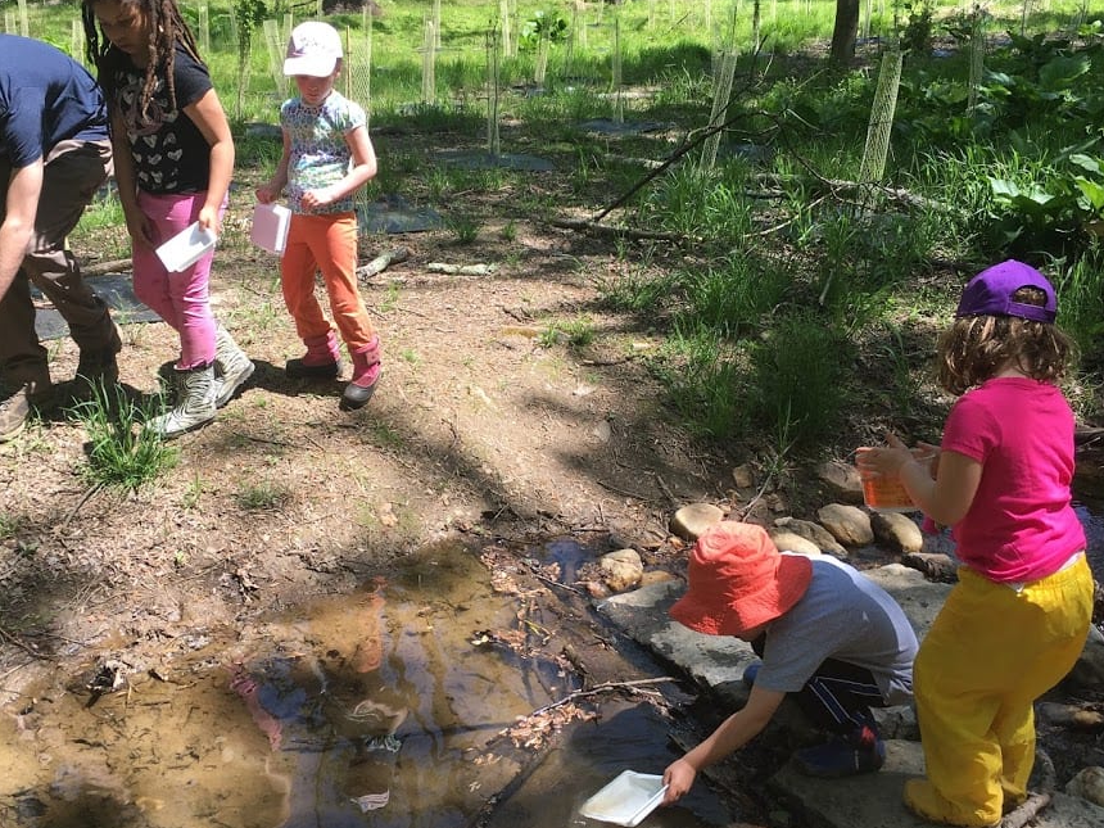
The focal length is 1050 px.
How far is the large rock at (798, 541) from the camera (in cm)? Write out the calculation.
Edges: (770, 535), (821, 552)
Real size ≈ 16.8 cm
Size in the image = sqrt((821 - 770)^2 + (552 - 535)^2) = 54 px
Distance from the camera = focal length * real size / size in the image = 1050 * 16.8 / 54 = 326.7 cm
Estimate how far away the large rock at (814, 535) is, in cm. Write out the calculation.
Edges: (774, 524), (847, 551)
Real size ≈ 25.2 cm
Size in the image = sqrt((847 - 774)^2 + (551 - 524)^2) = 78 px
Distance from the camera = focal length * real size / size in the image = 1050 * 25.2 / 78 = 339.2 cm
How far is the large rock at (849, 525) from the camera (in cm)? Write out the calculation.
Edges: (827, 504), (871, 544)
Real size ≈ 19.6 cm
Size in the image = sqrt((871 - 827)^2 + (544 - 504)^2) = 59 px
Distance from the camera = focal length * real size / size in the image = 1050 * 19.6 / 59 = 348.8 cm
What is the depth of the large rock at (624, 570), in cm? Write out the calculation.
Edges: (598, 570), (644, 570)
Real size ≈ 14.0 cm
Size in the image = 644 - 598 = 46 px
Distance from the camera = focal length * real size / size in the image = 1050 * 14.0 / 46 = 319.6 cm
